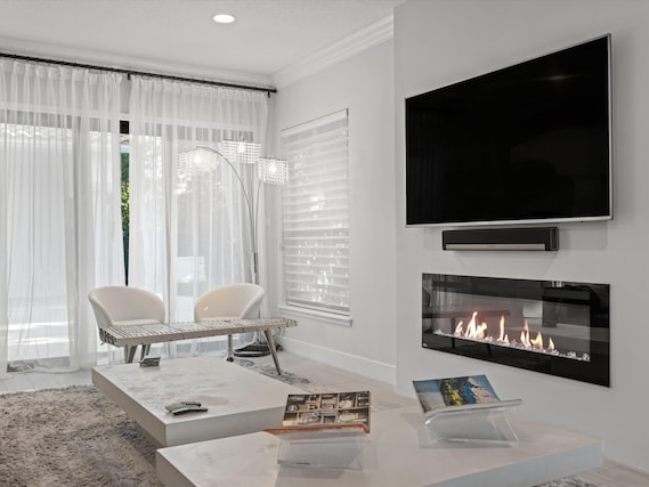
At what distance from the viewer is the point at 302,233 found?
231 inches

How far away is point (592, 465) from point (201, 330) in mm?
3096

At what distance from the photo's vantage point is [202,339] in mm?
5835

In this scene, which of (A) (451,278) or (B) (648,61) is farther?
(A) (451,278)

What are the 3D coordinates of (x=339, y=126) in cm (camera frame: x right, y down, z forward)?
(13, -99, 531)

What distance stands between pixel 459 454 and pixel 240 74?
5.10 m

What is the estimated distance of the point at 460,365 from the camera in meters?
3.81

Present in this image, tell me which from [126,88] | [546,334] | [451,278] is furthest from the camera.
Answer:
[126,88]

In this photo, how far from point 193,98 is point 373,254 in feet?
7.87

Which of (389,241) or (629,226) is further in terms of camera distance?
(389,241)

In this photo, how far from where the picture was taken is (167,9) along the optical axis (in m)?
4.42

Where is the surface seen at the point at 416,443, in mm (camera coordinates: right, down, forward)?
(274, 593, 1866)

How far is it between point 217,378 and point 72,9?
2.88 meters

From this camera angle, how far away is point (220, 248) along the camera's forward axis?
598 centimetres

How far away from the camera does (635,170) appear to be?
282 cm

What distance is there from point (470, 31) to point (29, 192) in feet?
12.0

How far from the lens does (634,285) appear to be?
9.30 ft

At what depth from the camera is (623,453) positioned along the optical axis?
290 cm

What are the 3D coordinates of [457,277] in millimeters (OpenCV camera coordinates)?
(815, 209, 3838)

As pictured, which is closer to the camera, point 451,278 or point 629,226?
point 629,226

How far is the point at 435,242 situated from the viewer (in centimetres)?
403

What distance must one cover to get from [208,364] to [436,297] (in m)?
1.49

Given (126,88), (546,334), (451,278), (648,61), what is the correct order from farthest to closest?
1. (126,88)
2. (451,278)
3. (546,334)
4. (648,61)
